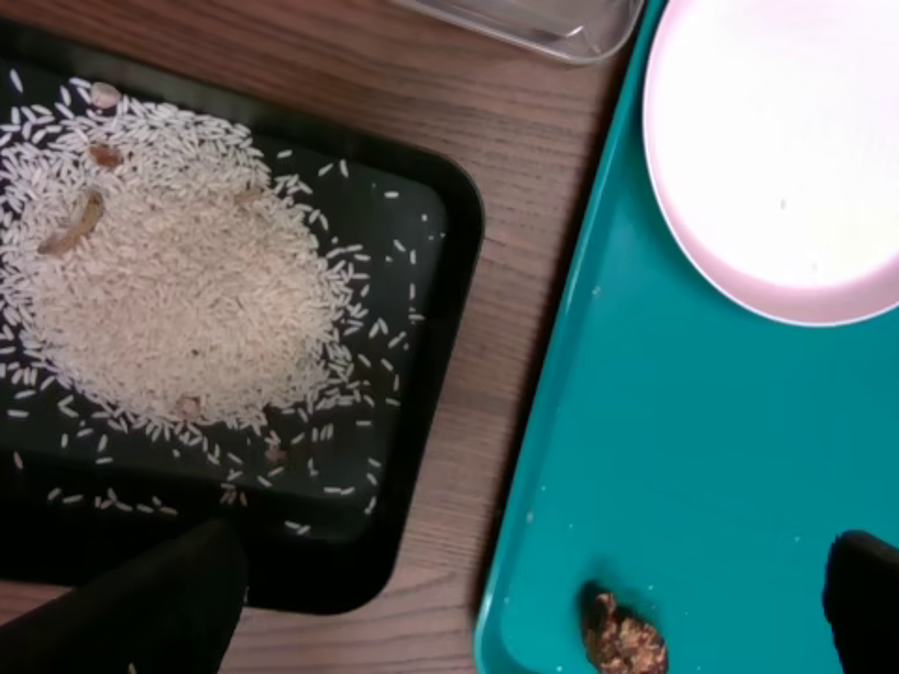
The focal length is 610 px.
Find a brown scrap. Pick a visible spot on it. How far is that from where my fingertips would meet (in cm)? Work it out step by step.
Where the fingertips would meet: at (531, 553), depth ≈ 9.5 cm
Brown scrap: at (624, 635), depth ≈ 29.0 cm
Forward = object depth - fingertip depth = 29.0 - 9.5 = 19.5 cm
Right of the fingertips ≈ 4.3 cm
Down from the fingertips ≈ 10.9 cm
Distance = √(forward² + right² + down²) = √(19.5² + 4.3² + 10.9²) = 22.7 cm
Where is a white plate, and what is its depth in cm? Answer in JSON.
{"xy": [832, 152], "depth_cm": 28.6}
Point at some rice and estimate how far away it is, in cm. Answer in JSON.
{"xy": [162, 281], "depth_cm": 23.6}
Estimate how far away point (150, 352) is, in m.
0.24
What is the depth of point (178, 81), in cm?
22.1
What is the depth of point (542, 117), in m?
0.26
